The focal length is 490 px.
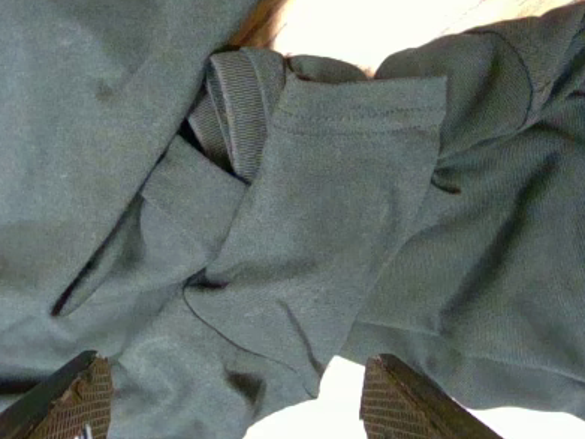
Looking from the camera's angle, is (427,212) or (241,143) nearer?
(241,143)

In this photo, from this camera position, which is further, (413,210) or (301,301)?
(301,301)

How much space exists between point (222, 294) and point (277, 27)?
12.9 cm

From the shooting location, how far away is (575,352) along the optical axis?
23.2 centimetres

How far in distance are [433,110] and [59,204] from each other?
161 millimetres

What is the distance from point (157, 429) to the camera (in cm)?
28.8

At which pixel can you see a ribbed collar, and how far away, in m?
(238, 104), 0.178 m

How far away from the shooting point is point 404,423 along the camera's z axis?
78 millimetres

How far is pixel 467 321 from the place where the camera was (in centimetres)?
23.8

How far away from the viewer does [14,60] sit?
213mm

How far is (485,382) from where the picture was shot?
24.6cm

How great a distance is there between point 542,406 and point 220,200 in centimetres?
18.4

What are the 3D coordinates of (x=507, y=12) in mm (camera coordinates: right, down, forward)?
(91, -88, 214)

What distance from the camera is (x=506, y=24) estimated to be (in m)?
0.201

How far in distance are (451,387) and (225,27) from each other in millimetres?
200

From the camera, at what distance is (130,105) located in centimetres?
18.7

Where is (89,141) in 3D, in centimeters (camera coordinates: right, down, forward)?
(-8.7, -3.3, 19.7)

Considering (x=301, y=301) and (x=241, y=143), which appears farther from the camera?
(x=301, y=301)
